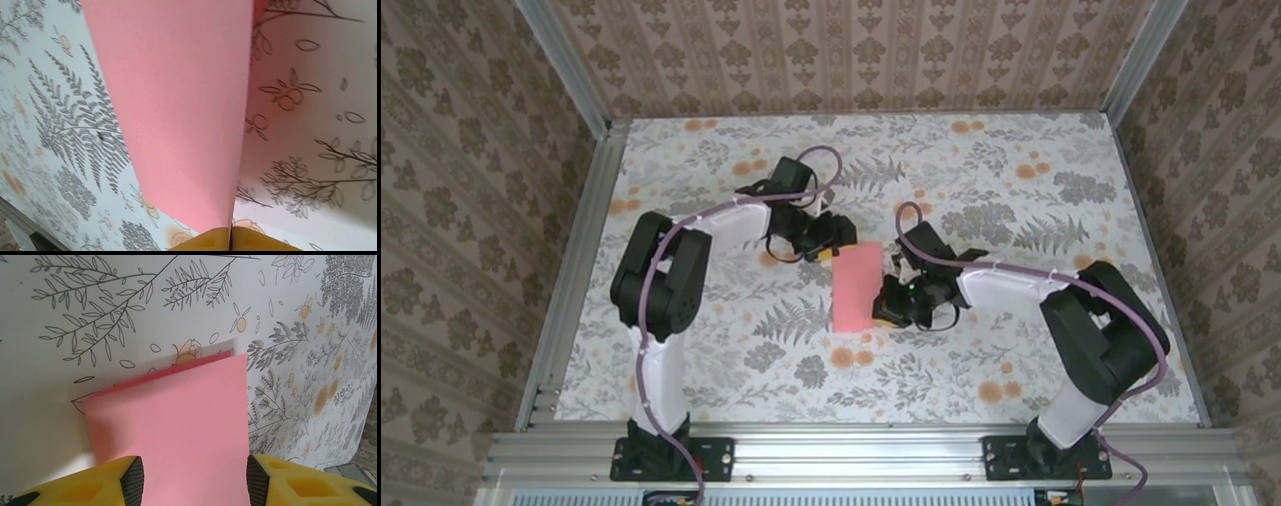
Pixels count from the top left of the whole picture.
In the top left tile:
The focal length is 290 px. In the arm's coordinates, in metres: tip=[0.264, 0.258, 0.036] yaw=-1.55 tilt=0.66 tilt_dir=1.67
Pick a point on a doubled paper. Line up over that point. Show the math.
Doubled paper: at (172, 79)
Going straight down, the gripper lands at: (270, 197)
Error right in the picture ≈ -0.040 m
Error up in the picture ≈ 0.042 m
Picture right, in the arm's axes = (cos(yaw), sin(yaw)) = (cos(-1.55), sin(-1.55)) = (0.021, -1.000)
Picture up, in the arm's axes = (-sin(yaw), cos(yaw)) = (1.000, 0.021)
Move = error right × picture right + error up × picture up = -0.040 × (0.021, -1.000) + 0.042 × (1.000, 0.021) = (0.041, 0.041) m
New position = tip + move = (0.264, 0.258) + (0.041, 0.041) = (0.305, 0.299) m
Distance to move = √(0.041² + 0.041²) = 0.058 m
Already lined up (within 0.02 m)? 0.058 ≥ 0.02, so no
